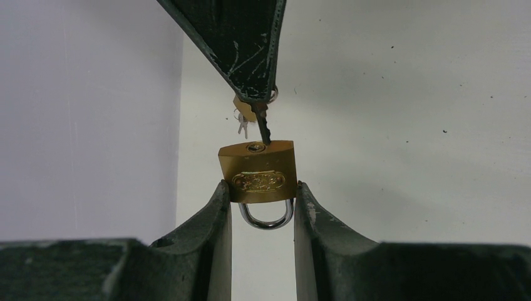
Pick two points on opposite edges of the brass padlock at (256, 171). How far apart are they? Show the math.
Physical size ≈ 3.6 cm
Edge pixels: (223, 175), (295, 168)
Apparent size = √((295 − 223)² + (175 − 168)²) = 72 px
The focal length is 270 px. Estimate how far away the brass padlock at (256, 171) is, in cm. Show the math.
Depth = focal length × physical size / apparent size = 270 × 3.6 / 72 = 13.5 cm
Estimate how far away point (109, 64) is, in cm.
60.8
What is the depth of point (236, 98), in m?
0.505
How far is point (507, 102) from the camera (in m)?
0.239
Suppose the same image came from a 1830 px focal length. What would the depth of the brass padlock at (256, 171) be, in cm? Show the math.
Depth = focal length × physical size / apparent size = 1830 × 3.6 / 72 = 91.5 cm
